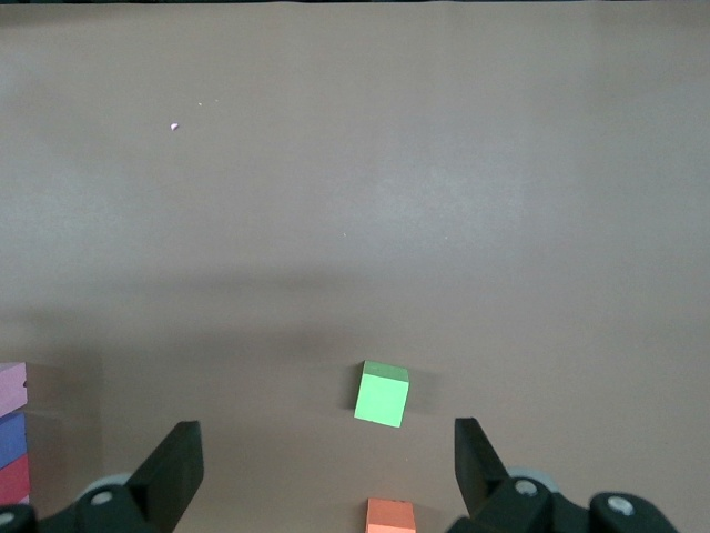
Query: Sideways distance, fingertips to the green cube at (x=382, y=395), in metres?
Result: right by 0.045 metres
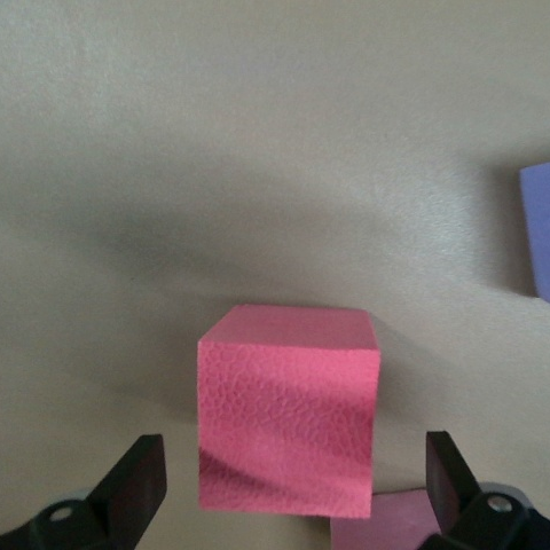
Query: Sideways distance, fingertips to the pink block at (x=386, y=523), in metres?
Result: right by 0.037 metres
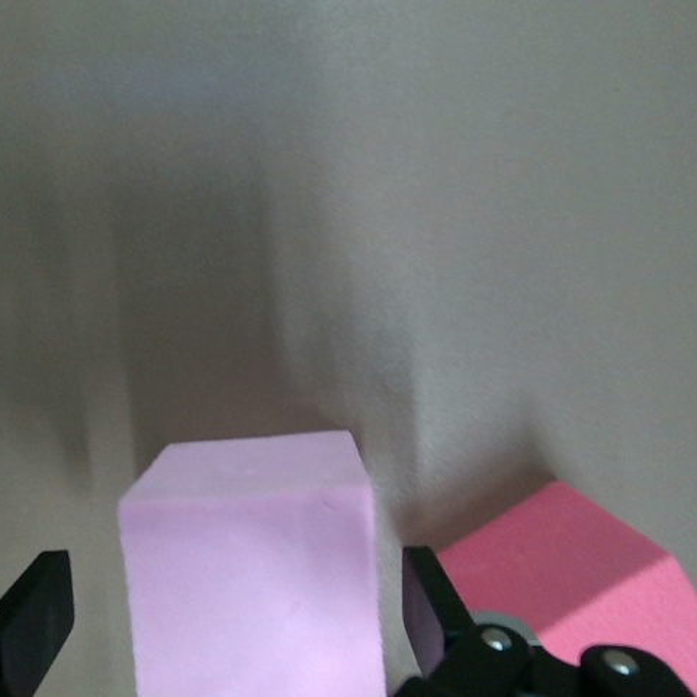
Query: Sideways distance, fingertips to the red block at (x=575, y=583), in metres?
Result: right by 0.087 metres
